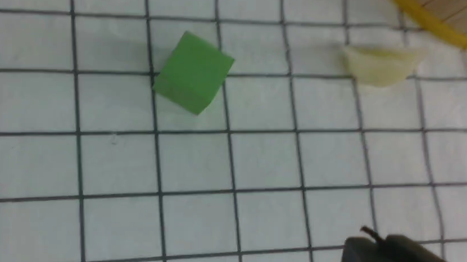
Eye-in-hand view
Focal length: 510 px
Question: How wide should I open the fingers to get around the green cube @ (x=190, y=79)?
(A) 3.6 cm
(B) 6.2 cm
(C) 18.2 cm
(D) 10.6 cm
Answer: A

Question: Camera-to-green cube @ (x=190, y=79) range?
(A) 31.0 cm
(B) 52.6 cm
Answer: A

